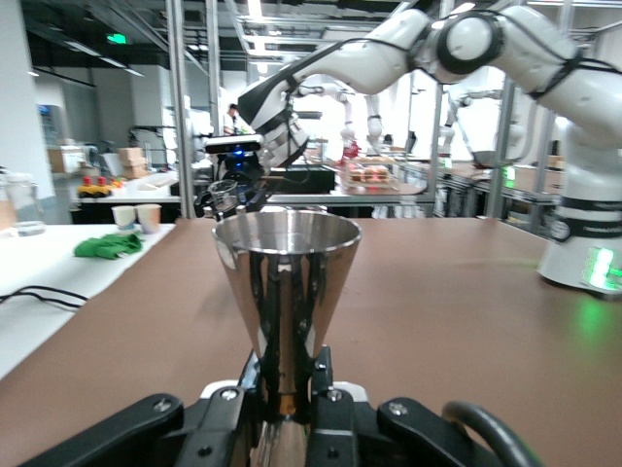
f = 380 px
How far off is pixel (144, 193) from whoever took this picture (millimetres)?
Estimated at 2018 mm.
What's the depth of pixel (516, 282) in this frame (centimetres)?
The depth is 82.7 cm.
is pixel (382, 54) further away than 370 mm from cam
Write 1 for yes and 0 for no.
1
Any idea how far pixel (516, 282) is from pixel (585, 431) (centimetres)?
About 45.8 cm apart.
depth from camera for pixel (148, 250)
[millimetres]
The camera is 1020 mm from pixel (148, 250).
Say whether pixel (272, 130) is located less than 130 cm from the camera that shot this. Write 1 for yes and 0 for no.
1
